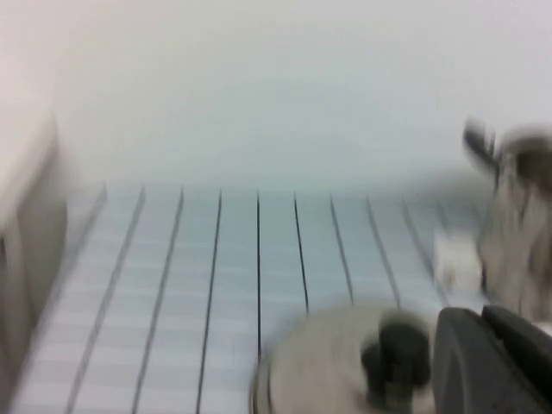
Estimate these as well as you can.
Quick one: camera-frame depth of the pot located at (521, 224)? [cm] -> Roughly 52.6 centimetres from the viewpoint.
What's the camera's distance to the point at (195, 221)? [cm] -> Close to 65.5 centimetres.
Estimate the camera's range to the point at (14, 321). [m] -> Roughly 0.704 metres from the viewpoint.
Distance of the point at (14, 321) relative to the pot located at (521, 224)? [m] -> Roughly 0.636 metres in a straight line.
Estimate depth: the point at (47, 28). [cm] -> Looks like 59.9 centimetres.
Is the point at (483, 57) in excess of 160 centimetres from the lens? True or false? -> False.
